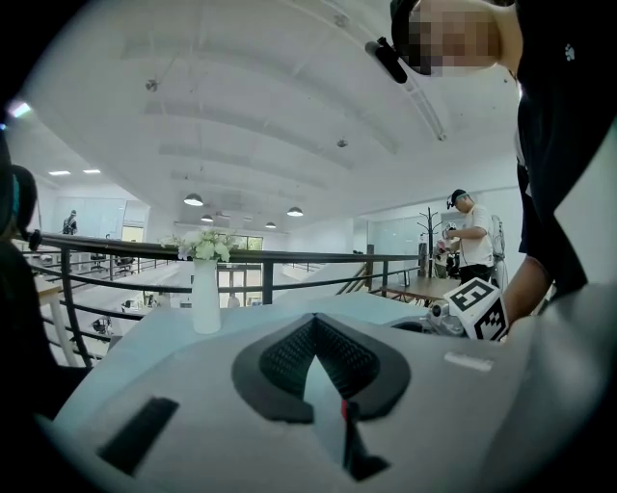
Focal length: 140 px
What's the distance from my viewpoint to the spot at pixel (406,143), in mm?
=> 2838 mm
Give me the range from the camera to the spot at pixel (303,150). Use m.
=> 3.646 m
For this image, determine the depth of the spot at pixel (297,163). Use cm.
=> 421.2 cm
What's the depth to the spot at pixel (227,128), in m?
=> 2.629 m
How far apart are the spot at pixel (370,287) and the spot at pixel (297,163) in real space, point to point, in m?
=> 4.349 m
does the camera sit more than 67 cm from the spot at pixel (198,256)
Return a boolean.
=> false
